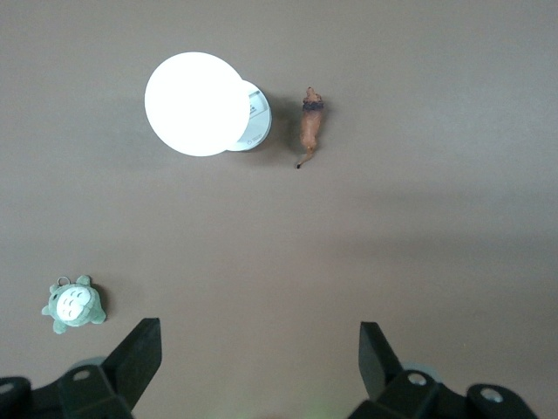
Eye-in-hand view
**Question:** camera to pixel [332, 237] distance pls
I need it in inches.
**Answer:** 24.6

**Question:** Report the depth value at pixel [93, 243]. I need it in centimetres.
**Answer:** 65.3

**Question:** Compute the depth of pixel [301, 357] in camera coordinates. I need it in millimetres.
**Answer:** 670

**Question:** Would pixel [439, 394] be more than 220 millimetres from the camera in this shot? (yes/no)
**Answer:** no

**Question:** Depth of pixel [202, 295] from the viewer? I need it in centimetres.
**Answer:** 66.0

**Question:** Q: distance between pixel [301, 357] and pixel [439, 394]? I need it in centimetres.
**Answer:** 61.4

